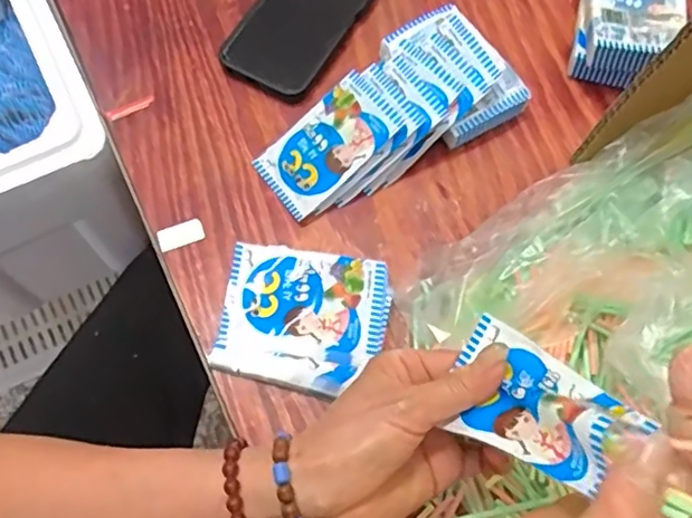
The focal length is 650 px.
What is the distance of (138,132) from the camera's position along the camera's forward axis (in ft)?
1.650

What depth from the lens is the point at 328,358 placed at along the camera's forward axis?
0.421 meters

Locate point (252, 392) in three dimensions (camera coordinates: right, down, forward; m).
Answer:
(-0.063, 0.089, 0.432)

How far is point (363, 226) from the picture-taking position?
0.477m

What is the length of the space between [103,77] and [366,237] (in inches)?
9.95

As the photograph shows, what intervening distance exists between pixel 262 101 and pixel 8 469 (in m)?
0.318

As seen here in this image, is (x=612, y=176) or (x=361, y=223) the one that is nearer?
(x=612, y=176)

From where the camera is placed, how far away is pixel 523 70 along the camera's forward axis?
53.1 centimetres

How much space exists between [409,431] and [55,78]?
1.261 feet

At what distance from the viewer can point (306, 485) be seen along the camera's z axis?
1.000 feet

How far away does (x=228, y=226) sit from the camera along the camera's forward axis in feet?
1.561

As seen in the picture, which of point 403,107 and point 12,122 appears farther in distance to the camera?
point 12,122

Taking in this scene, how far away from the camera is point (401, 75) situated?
0.481 meters

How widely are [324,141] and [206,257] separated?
0.396 ft

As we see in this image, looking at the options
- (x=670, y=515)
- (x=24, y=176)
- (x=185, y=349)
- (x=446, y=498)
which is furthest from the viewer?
(x=185, y=349)

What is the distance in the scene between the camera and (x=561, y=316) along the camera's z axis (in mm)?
417

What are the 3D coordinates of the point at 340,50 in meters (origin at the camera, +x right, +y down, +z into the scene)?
(-0.005, -0.171, 0.533)

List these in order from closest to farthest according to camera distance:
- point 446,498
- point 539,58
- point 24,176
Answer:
point 446,498
point 24,176
point 539,58

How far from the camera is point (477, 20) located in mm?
549

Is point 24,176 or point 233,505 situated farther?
point 24,176

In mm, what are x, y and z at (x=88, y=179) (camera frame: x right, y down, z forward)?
(-206, -64, 516)

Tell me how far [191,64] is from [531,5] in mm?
291

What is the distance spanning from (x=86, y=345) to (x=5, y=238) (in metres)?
0.123
